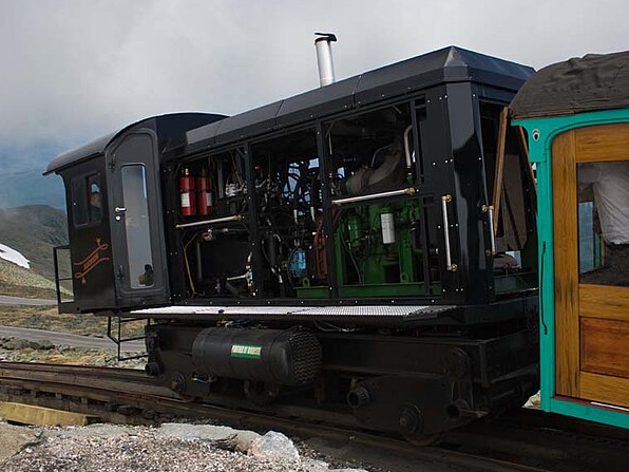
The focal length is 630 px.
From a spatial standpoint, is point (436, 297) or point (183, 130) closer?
point (436, 297)

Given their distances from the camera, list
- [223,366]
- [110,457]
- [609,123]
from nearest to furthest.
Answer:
[609,123]
[110,457]
[223,366]

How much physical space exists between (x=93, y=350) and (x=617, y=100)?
14527 mm

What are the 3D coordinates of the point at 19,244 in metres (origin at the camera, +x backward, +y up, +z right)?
(-66.34, -0.89, -30.57)

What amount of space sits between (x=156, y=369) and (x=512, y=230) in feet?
16.8

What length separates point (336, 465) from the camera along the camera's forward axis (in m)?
5.67

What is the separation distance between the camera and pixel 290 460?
4.97 meters

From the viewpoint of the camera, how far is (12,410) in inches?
332

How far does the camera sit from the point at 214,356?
698 centimetres

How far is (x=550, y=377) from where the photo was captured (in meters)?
4.50

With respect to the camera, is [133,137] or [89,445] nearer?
[89,445]

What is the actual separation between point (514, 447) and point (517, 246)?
1.90 meters

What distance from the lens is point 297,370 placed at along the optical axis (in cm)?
617

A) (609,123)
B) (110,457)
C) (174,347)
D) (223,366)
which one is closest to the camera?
(609,123)

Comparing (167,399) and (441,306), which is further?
(167,399)

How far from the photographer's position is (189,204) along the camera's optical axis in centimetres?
857

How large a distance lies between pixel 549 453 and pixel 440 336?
134 cm

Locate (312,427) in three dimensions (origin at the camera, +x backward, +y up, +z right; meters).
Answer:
(-6.63, -2.02, -0.02)

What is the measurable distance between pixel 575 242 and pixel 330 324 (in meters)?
2.80

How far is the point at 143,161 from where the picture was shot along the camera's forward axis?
868cm

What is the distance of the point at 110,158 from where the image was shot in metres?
8.42

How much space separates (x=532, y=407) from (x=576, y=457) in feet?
9.09

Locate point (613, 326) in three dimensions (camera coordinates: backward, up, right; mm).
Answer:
(-4135, -603, 1989)
